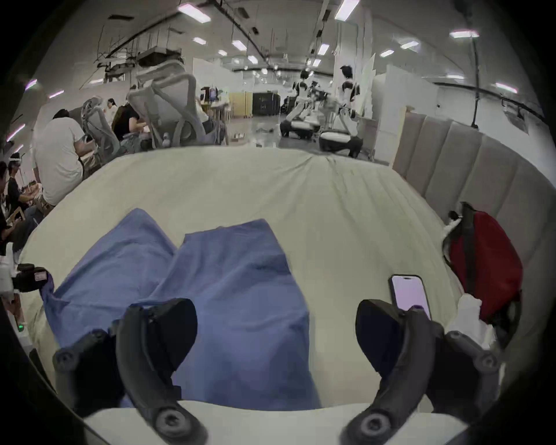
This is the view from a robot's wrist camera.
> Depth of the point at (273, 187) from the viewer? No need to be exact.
453 mm
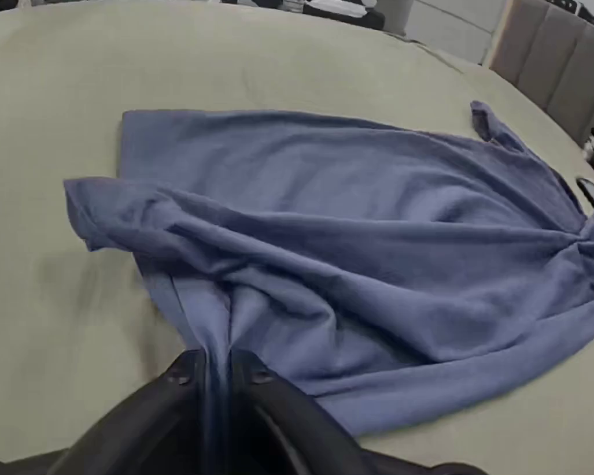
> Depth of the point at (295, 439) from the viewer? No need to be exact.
69 mm
